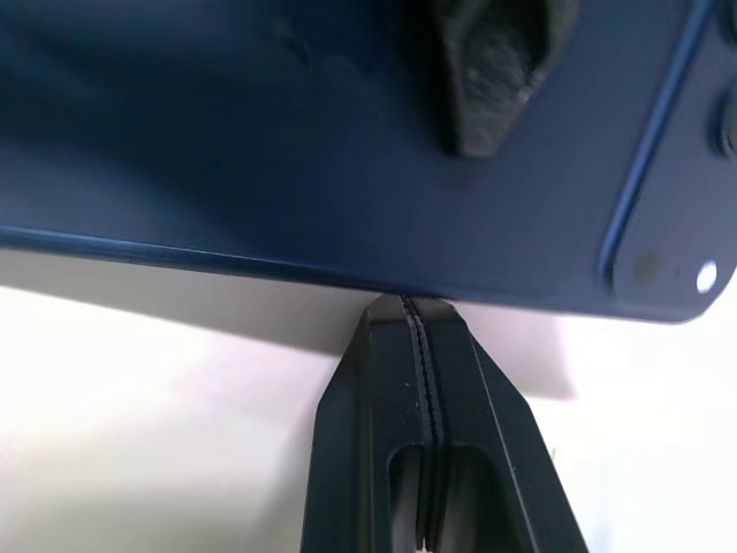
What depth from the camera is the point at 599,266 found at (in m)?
0.090

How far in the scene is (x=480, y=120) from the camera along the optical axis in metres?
0.066

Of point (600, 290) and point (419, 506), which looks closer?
point (419, 506)

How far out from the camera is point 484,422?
60 millimetres

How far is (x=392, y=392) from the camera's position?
6.2cm

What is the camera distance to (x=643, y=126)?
0.273 feet

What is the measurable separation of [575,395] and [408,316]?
0.212 feet

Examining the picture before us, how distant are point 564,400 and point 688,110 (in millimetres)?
68

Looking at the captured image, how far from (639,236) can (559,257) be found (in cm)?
1.9

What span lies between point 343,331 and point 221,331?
0.078 ft

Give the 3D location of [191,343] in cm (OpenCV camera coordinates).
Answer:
(-3.2, 1.3, 8.5)

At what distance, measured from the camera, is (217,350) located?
87 millimetres

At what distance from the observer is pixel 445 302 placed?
2.98 inches

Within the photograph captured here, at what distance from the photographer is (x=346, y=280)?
7.7 cm

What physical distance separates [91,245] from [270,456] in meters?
0.053

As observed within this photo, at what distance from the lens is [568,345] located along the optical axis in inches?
4.09

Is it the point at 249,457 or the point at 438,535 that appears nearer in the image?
the point at 438,535

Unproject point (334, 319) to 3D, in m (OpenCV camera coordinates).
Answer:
(-0.005, 0.008, 0.087)

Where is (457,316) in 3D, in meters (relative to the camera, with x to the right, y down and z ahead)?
(0.016, 0.007, 0.074)

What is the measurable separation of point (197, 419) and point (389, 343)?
44 millimetres
